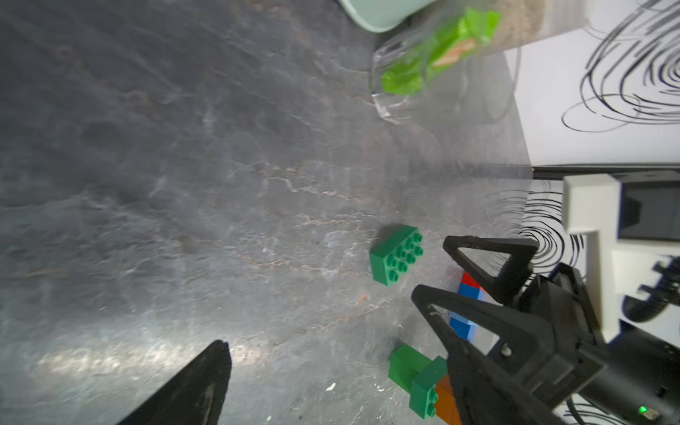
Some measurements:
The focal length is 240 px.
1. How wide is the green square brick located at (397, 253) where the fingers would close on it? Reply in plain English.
It's about 0.036 m across.
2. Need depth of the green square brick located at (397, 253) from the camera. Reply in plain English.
About 0.237 m from the camera.
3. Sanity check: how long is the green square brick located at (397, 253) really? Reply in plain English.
Probably 0.069 m.
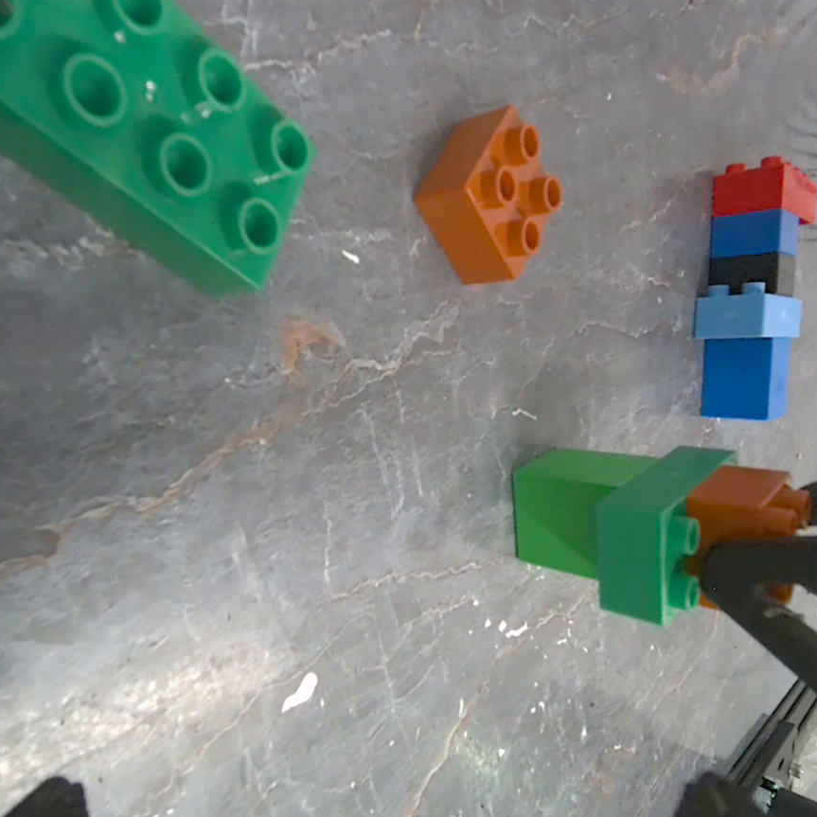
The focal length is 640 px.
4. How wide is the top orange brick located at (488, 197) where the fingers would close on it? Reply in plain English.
It's about 0.037 m across.
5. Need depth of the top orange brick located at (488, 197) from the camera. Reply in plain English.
About 0.165 m from the camera.
